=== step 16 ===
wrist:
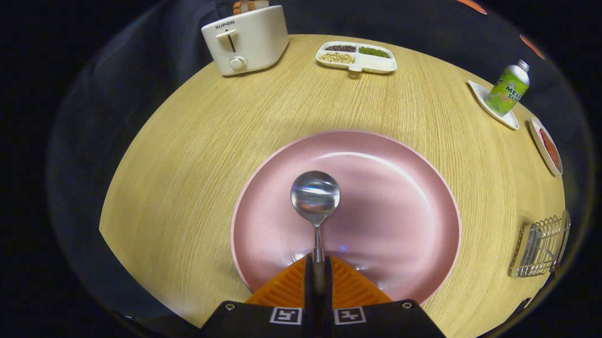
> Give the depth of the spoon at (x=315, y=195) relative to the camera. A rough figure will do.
15 centimetres
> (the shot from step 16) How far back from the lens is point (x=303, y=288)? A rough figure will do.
9 centimetres
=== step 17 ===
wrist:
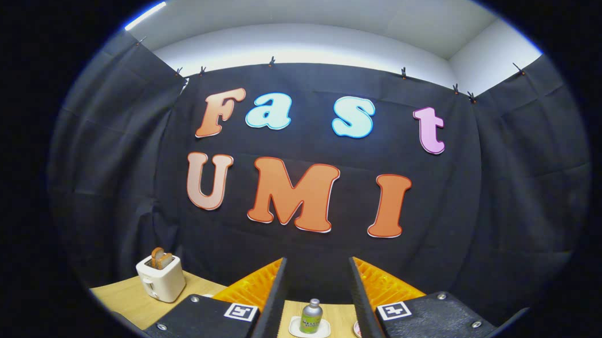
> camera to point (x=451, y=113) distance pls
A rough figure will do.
68 centimetres
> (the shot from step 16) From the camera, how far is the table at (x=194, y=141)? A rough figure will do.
26 centimetres
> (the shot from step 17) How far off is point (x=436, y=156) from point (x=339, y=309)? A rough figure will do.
87 centimetres
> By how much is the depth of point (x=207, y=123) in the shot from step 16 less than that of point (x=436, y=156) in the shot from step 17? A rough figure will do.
39 centimetres
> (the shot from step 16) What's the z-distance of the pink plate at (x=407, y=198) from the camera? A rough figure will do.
17 centimetres
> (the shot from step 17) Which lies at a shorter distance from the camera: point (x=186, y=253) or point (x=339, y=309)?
point (x=339, y=309)
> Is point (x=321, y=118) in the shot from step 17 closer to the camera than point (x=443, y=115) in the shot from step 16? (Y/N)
N
